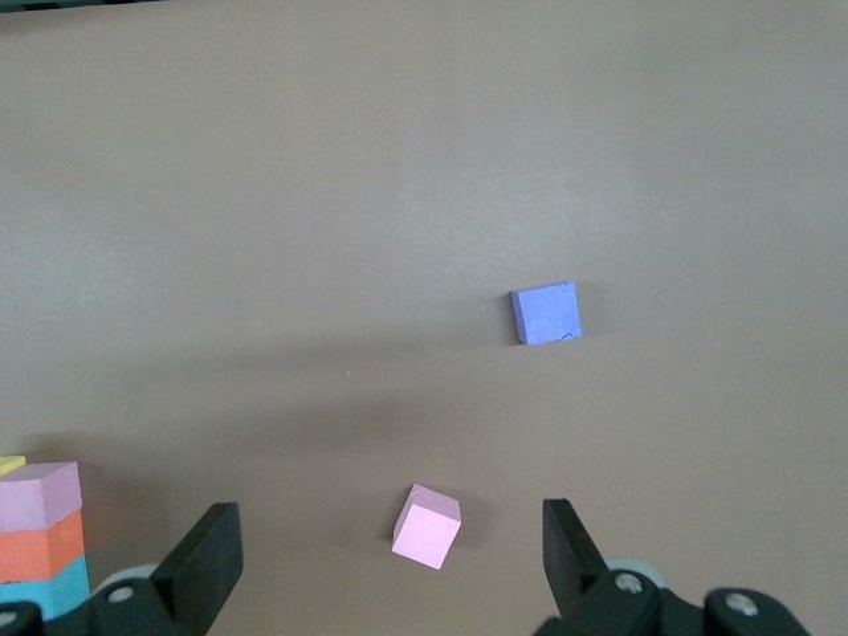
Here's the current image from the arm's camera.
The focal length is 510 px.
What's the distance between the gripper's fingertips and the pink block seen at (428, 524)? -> The gap from the gripper tips to the pink block seen at (428, 524) is around 43.9 cm.
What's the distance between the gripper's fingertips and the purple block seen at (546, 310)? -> The gap from the gripper tips to the purple block seen at (546, 310) is around 41.6 cm.
